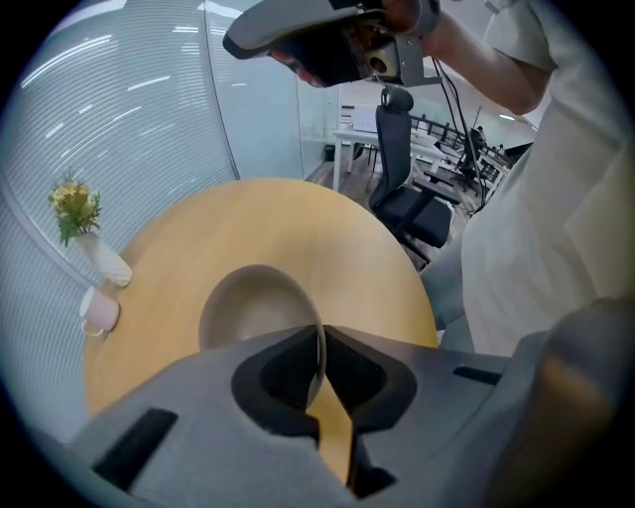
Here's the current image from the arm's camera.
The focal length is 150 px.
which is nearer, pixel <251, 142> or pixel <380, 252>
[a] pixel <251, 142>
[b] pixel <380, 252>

[b] pixel <380, 252>

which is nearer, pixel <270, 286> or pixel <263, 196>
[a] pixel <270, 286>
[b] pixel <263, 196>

[a] pixel <270, 286>

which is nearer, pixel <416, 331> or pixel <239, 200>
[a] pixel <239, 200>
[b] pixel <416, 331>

[b] pixel <416, 331>

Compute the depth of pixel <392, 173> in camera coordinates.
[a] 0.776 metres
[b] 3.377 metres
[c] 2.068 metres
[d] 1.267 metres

[a] 0.776 metres

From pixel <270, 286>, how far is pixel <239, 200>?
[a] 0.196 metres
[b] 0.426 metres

[b] 0.426 metres

